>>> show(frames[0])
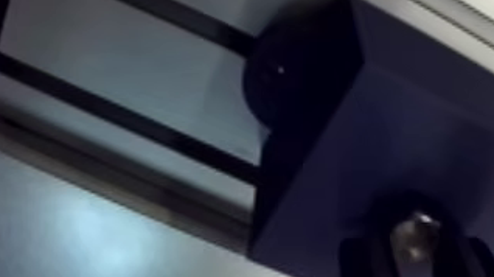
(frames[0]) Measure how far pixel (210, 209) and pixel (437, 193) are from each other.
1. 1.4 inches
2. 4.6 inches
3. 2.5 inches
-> 2
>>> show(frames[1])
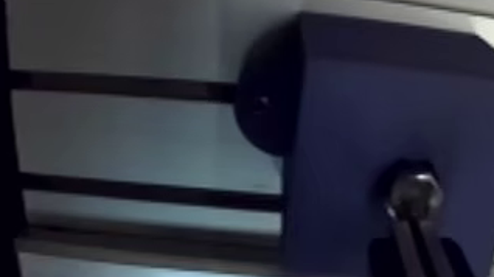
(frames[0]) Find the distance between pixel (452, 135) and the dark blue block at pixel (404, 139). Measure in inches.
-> 0.6 inches
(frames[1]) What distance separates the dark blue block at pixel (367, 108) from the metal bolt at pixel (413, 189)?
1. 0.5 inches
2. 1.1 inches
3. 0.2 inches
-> 2
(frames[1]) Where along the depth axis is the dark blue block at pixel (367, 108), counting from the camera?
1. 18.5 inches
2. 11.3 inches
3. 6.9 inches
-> 3
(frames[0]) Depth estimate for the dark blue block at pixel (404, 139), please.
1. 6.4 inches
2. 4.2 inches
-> 1
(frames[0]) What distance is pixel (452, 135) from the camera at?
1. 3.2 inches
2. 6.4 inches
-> 2
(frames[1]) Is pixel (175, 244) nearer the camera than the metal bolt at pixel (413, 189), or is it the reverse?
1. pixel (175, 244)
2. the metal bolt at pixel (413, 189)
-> 2
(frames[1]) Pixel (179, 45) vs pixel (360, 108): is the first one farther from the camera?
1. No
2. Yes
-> 2
